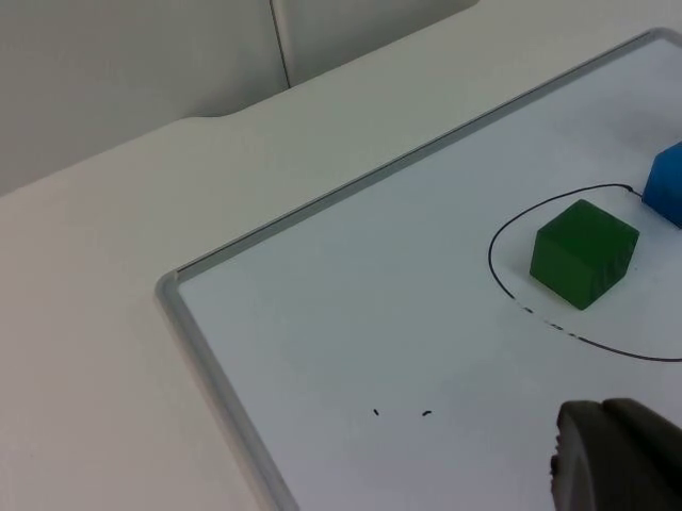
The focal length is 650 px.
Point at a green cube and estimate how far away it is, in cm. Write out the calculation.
Location: (583, 249)
Edges: (554, 291), (608, 214)
Apparent size = √((608 - 554)² + (291 - 214)²) = 94 px
Actual size ≈ 6.6 cm
Distance from the camera = focal length · actual size / apparent size = 650 · 6.6 / 94 = 45.6 cm
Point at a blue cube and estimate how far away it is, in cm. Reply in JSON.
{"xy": [662, 196], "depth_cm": 51.9}
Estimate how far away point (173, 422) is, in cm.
46.3
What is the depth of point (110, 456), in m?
0.452
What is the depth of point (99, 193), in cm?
63.9
